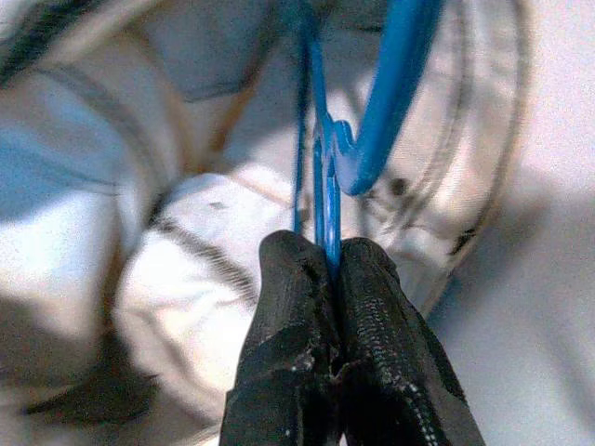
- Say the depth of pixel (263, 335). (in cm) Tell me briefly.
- From where the picture was taken, pixel (263, 335) is about 6.2 cm away.
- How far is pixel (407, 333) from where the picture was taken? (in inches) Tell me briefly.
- Pixel (407, 333) has a depth from the camera of 2.5 in.
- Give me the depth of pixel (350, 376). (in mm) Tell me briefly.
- Pixel (350, 376) is at a depth of 62 mm.
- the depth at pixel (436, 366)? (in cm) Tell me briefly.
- Pixel (436, 366) has a depth from the camera of 6.0 cm.
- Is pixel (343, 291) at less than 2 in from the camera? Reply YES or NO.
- NO
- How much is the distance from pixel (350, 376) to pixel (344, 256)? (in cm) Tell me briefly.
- A straight line from pixel (350, 376) to pixel (344, 256) would be 2.8 cm long.
